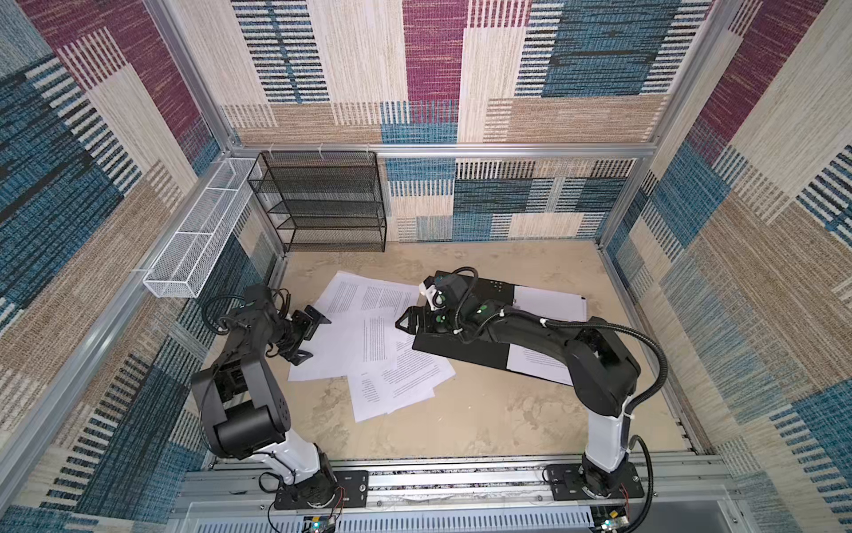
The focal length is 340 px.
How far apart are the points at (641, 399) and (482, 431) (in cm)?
41.8
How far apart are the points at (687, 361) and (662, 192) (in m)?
0.465
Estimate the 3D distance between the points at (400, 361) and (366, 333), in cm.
13.9
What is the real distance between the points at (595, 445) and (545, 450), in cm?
20.2
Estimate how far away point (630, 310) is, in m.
1.103
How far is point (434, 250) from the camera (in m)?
1.219
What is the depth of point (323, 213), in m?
1.159
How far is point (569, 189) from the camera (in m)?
1.115
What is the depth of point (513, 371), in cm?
91.4
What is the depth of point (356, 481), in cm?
75.5
